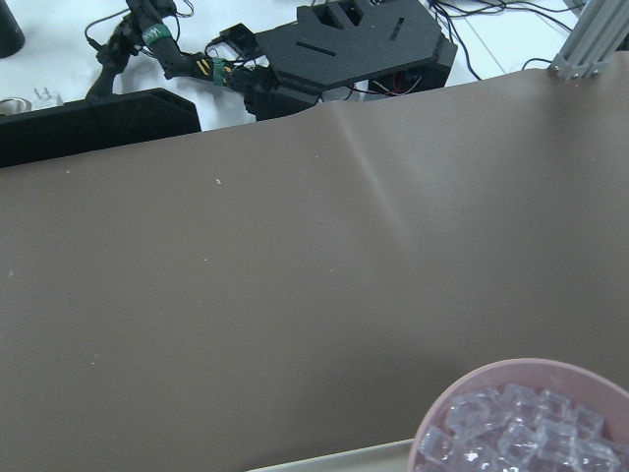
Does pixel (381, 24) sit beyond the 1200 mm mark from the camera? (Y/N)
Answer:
N
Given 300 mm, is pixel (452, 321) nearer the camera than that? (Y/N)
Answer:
N
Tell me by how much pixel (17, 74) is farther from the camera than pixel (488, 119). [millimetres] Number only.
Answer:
115
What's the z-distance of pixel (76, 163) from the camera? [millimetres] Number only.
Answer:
495
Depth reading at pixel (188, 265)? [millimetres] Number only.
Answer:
444
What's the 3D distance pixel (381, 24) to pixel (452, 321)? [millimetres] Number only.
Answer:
413
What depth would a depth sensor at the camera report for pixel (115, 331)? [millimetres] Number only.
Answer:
408
